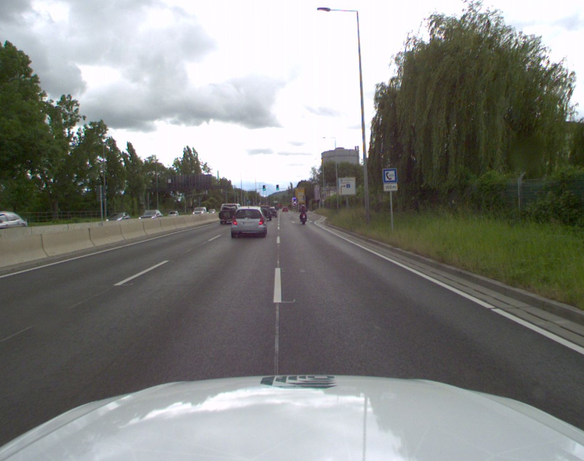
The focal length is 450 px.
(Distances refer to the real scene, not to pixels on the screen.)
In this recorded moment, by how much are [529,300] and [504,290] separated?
0.69m

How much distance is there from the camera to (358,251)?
14.9 metres

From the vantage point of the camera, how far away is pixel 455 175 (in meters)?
22.4

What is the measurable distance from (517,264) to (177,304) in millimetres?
6421

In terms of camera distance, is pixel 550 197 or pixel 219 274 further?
pixel 550 197

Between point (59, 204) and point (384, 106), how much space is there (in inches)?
2439

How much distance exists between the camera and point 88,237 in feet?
56.6

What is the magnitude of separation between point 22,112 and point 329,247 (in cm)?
3474

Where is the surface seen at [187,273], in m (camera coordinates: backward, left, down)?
(-10.64, 2.44, 0.98)

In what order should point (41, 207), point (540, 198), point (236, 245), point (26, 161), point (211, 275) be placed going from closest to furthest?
point (211, 275)
point (540, 198)
point (236, 245)
point (26, 161)
point (41, 207)

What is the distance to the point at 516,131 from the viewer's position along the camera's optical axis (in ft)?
82.2

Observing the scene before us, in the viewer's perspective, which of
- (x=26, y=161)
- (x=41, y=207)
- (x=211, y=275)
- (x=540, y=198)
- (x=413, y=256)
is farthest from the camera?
(x=41, y=207)

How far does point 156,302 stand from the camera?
752 centimetres

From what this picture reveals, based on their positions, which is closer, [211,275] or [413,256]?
[211,275]

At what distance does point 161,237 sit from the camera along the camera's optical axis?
2308 cm

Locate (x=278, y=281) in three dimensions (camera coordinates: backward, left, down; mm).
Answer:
(-9325, 275, 1018)

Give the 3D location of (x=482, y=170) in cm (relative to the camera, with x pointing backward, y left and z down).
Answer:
(-2229, -940, -296)

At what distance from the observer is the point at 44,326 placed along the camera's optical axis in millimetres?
6059

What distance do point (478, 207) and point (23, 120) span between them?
37444 mm

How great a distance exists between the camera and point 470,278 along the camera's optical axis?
29.4ft

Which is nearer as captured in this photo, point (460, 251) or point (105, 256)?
point (460, 251)

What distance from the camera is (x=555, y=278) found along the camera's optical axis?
24.6ft

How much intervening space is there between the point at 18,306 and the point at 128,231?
14.9 metres
